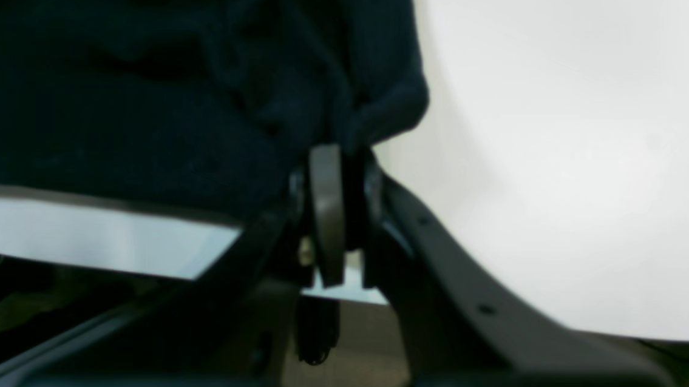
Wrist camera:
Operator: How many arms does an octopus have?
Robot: Eight arms.
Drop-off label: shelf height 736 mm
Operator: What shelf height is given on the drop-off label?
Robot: 736 mm
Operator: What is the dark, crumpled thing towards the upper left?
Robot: It looks like a piece of dark fabric, bunched up in folds.
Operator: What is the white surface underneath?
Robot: The dark cloth.
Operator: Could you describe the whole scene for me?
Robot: A black gripper reaches in from the bottom of the view towards some dark, rumpled cloth. The cloth lies on a plain white surface with a straight edge, and the area beyond that edge is dark and shadowy.
Operator: Compute the depth of point (586, 286) in camera coordinates. I need it in meters.
Robot: Approx. 0.125 meters
